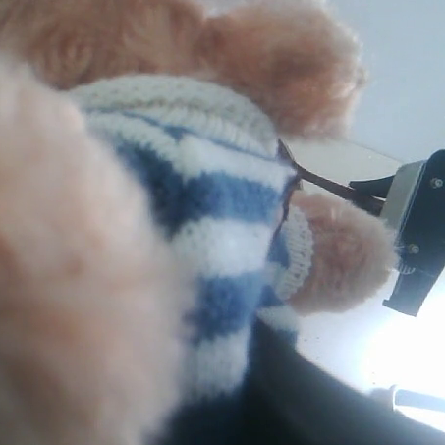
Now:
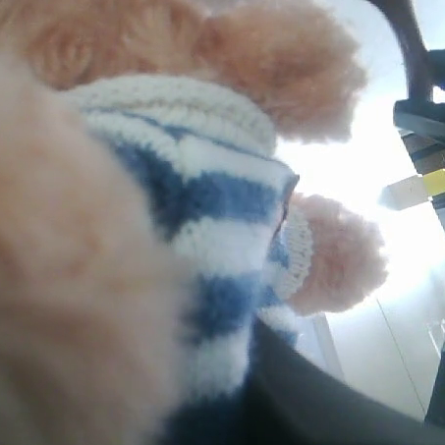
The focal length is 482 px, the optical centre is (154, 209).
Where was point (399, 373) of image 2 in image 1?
out of view
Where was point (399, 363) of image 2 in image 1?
out of view
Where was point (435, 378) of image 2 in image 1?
out of view
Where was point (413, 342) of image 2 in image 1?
out of view
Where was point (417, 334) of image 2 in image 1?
out of view
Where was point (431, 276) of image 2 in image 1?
out of view
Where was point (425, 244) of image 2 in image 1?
out of view
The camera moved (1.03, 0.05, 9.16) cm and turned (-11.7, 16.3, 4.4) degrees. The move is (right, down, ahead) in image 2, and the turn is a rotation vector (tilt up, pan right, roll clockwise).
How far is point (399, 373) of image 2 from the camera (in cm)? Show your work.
In image 1: out of view, so can't triangulate
Depth ≈ 75.2 cm
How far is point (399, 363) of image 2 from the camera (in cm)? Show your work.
In image 1: out of view, so can't triangulate
Depth ≈ 77.1 cm
